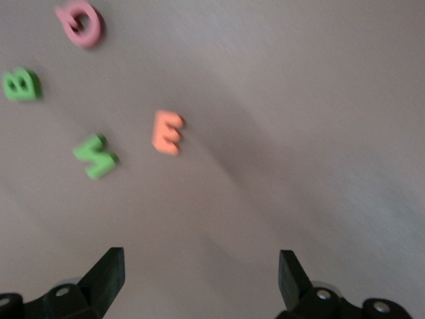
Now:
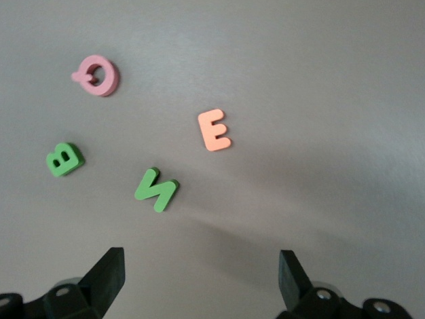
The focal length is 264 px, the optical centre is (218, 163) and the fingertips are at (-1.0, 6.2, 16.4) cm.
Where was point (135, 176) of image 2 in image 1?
[83, 133]
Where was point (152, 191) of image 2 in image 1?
[90, 155]
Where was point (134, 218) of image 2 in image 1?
[66, 170]
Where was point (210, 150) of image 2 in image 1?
[156, 148]
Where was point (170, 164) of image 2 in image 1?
[118, 140]
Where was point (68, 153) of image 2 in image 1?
[27, 83]
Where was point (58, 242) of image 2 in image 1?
out of view
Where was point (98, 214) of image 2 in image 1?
[36, 150]
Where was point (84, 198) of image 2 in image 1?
[28, 130]
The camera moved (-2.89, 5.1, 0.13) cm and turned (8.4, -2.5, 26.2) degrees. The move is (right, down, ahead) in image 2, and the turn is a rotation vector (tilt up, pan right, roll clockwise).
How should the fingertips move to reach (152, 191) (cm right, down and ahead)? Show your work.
Match in image 1: (90, 155)
Lens distortion: small
Without the rotation = (90, 155) rotated by (-8.4, 2.5, -26.2) degrees = (119, 247)
Shift in y = 247 − 191 = 56 px
Pixels from centre = 247 − 163 = 84 px
Depth = (focal length × move down − pixels from centre × move ahead) ÷ shift = (264 × 5.1 − 84 × 0.13) ÷ 56 = (1346.4 − 10.92) ÷ 56 = 1335.48 ÷ 56 = 23.8 cm
Right of the camera = (x − centre x) × depth ÷ focal length = (152 − 218) × 23.8 ÷ 264 = -6.0 cm
Down from the camera = (y − centre y) × depth ÷ focal length = (191 − 163) × 23.8 ÷ 264 = 2.5 cm
From the fingertips = (right, down, depth) − fingertips = (-6.0, 2.5, 23.8) − (-1.0, 6.2, 16.4) = (-5.0, -3.7, 7.4) cm
Is that point where the fingertips would close? no
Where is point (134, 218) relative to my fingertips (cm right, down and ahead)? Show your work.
Match in image 1: (66, 170)
Lens distortion: small
Without the rotation = (66, 170) rotated by (-8.4, 2.5, -26.2) degrees = (103, 272)
Shift in y = 272 − 218 = 54 px
Pixels from centre = 272 − 163 = 109 px
Depth = (focal length × move down − pixels from centre × move ahead) ÷ shift = (264 × 5.1 − 109 × 0.13) ÷ 54 = (1346.4 − 14.17) ÷ 54 = 1332.23 ÷ 54 = 24.7 cm
Right of the camera = (x − centre x) × depth ÷ focal length = (134 − 218) × 24.7 ÷ 264 = -7.9 cm
Down from the camera = (y − centre y) × depth ÷ focal length = (218 − 163) × 24.7 ÷ 264 = 5.1 cm
From the fingertips = (right, down, depth) − fingertips = (-7.9, 5.1, 24.7) − (-1.0, 6.2, 16.4) = (-6.9, -1.1, 8.3) cm
Is that point where the fingertips would close? no
